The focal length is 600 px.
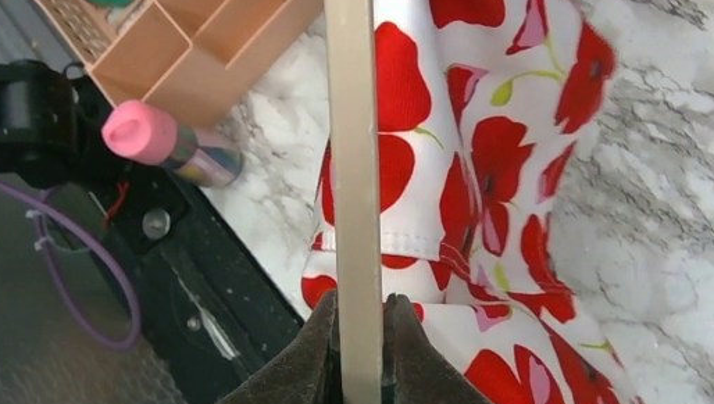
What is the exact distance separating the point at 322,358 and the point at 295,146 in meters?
0.448

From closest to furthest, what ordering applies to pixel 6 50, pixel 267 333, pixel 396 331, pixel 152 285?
pixel 396 331
pixel 267 333
pixel 152 285
pixel 6 50

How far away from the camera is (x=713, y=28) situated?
0.425 m

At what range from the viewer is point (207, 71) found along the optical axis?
0.515 metres

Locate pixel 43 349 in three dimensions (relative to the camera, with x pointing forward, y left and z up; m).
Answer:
(0.600, 0.305, -0.144)

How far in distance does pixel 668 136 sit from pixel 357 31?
40.1cm

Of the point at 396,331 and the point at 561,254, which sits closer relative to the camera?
the point at 396,331

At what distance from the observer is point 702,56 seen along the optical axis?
42.4 cm

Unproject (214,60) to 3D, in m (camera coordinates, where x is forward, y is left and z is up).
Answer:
(0.511, 0.116, 0.116)

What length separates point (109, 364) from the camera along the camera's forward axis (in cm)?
56.8

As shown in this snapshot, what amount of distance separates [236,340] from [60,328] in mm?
198

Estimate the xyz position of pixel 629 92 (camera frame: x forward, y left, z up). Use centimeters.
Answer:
(43.9, -20.3, 8.2)

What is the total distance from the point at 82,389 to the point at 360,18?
58.4 centimetres

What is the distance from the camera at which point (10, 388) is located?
60.7 centimetres

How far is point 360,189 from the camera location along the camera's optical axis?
0.095 m

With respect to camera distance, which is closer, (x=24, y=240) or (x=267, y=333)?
(x=267, y=333)

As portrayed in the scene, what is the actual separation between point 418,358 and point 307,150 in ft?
1.456

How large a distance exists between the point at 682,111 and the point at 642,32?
6.9 cm

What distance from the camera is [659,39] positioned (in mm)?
438

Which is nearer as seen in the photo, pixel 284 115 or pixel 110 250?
pixel 284 115

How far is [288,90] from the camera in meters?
0.551

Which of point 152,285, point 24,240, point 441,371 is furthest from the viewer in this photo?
point 24,240

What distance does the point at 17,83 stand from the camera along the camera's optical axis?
18.74 inches
